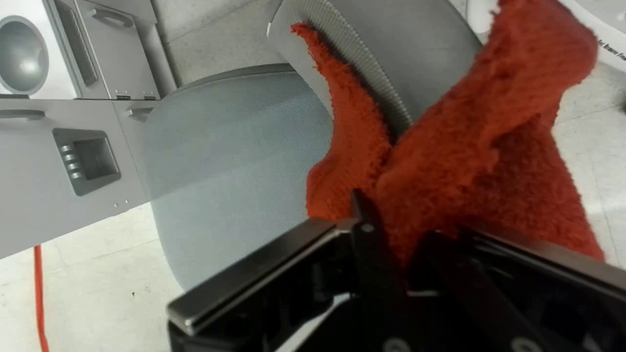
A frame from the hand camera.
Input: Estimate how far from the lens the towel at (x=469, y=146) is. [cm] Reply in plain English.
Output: The z-distance from the camera to the towel at (x=469, y=146) is 12.5 cm.
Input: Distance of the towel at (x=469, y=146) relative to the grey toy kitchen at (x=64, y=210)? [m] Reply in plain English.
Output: The grey toy kitchen at (x=64, y=210) and the towel at (x=469, y=146) are 0.696 m apart.
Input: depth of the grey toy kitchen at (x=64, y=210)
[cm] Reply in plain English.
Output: Measured from the camera, the grey toy kitchen at (x=64, y=210) is 62.1 cm away.
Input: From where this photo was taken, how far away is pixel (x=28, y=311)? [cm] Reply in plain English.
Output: Pixel (x=28, y=311) lies at roughly 145.4 cm from the camera.
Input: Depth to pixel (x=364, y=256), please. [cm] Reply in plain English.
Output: Measured from the camera, pixel (x=364, y=256) is 10.0 cm away.
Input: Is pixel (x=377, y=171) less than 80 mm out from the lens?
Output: no
